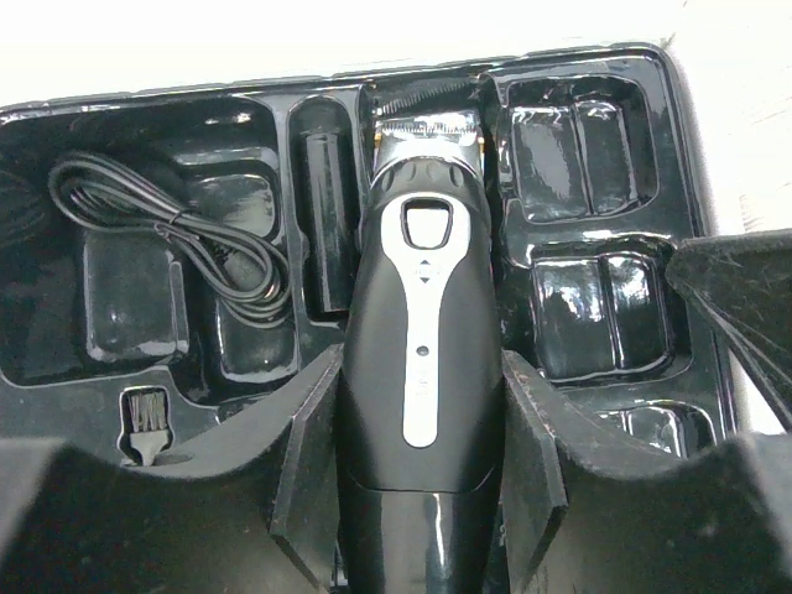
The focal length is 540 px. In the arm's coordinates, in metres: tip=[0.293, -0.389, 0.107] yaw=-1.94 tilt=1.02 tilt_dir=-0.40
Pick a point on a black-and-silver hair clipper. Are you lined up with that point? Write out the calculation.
Black-and-silver hair clipper: at (420, 415)
Spot straight below the gripper: (418, 363)
Offset right in the picture: about -0.001 m
Offset up in the picture: about -0.011 m
Picture right, in the arm's axes = (cos(yaw), sin(yaw)) = (cos(-1.94), sin(-1.94)) = (-0.361, -0.933)
Picture up, in the arm's axes = (-sin(yaw), cos(yaw)) = (0.933, -0.361)
Move = offset right * picture right + offset up * picture up = -0.001 * (-0.361, -0.933) + (-0.011) * (0.933, -0.361) = (-0.010, 0.005) m
New position = tip + move = (0.293, -0.389) + (-0.010, 0.005) = (0.283, -0.384) m
Length of the move = sqrt((-0.010)^2 + 0.005^2) = 0.011 m
Lined up (within 0.02 m)? 0.011 < 0.02, so yes
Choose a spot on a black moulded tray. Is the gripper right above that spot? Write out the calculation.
Black moulded tray: at (103, 322)
Spot straight below the gripper: (418, 363)
Offset right in the picture: about -0.127 m
Offset up in the picture: about 0.018 m
Picture right, in the arm's axes = (cos(yaw), sin(yaw)) = (cos(-1.94), sin(-1.94)) = (-0.361, -0.933)
Picture up, in the arm's axes = (-sin(yaw), cos(yaw)) = (0.933, -0.361)
Move = offset right * picture right + offset up * picture up = -0.127 * (-0.361, -0.933) + 0.018 * (0.933, -0.361) = (0.063, 0.112) m
New position = tip + move = (0.293, -0.389) + (0.063, 0.112) = (0.356, -0.277) m
Length of the move = sqrt(0.063^2 + 0.112^2) = 0.129 m
Lined up (within 0.02 m)? 0.129 >= 0.02, so no
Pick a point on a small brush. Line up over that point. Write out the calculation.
Small brush: at (146, 401)
Spot straight below the gripper: (418, 363)
Offset right in the picture: about -0.091 m
Offset up in the picture: about -0.013 m
Picture right, in the arm's axes = (cos(yaw), sin(yaw)) = (cos(-1.94), sin(-1.94)) = (-0.361, -0.933)
Picture up, in the arm's axes = (-sin(yaw), cos(yaw)) = (0.933, -0.361)
Move = offset right * picture right + offset up * picture up = -0.091 * (-0.361, -0.933) + (-0.013) * (0.933, -0.361) = (0.021, 0.090) m
New position = tip + move = (0.293, -0.389) + (0.021, 0.090) = (0.314, -0.299) m
Length of the move = sqrt(0.021^2 + 0.090^2) = 0.092 m
Already lined up (within 0.02 m)? 0.092 >= 0.02, so no
